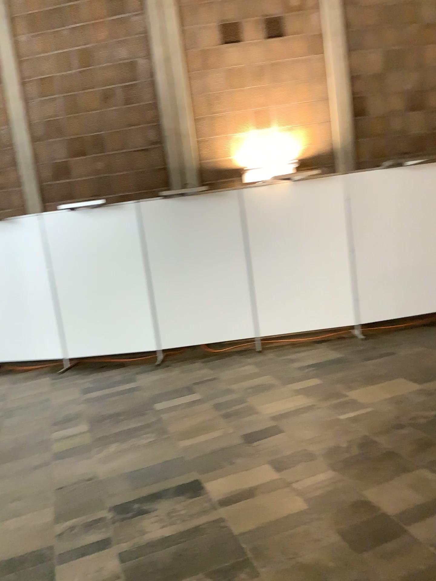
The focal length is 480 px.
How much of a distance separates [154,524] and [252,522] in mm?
553

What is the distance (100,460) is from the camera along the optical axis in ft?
11.6

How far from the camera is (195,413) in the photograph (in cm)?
420

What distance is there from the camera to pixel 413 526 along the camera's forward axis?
2404 mm

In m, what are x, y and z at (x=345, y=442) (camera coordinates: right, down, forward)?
(0.88, 1.09, 3.30)

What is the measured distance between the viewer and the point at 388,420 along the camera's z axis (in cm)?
356

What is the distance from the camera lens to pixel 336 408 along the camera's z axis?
3.87 meters

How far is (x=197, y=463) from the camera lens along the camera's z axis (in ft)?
10.9

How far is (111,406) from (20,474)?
121 cm

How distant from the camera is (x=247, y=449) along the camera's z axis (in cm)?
340

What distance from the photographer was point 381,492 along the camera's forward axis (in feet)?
8.87

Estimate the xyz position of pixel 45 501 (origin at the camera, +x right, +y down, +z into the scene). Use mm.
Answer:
(-1108, 1405, 3096)

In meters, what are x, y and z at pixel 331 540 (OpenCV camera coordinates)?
(0.57, 1.28, 2.39)

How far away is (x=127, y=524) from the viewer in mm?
2730
